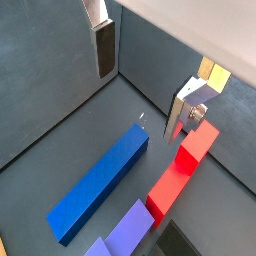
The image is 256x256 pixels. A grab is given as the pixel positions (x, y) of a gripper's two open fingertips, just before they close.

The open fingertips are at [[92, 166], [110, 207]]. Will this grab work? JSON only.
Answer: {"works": true}

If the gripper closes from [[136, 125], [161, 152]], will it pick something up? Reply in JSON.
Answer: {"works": false, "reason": "slips"}

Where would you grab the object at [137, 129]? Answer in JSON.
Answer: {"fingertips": [[98, 155], [129, 190]]}

